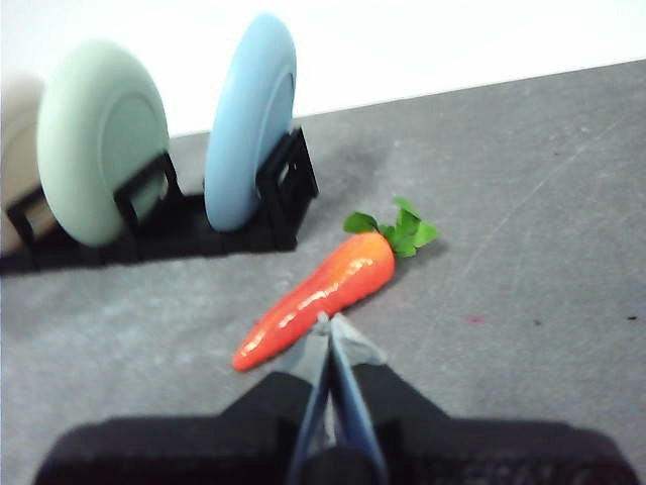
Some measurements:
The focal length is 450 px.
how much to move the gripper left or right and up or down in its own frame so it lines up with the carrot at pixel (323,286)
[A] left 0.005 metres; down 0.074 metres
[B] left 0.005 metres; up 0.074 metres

[A]

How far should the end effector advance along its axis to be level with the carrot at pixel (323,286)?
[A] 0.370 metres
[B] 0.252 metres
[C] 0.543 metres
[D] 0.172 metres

[D]

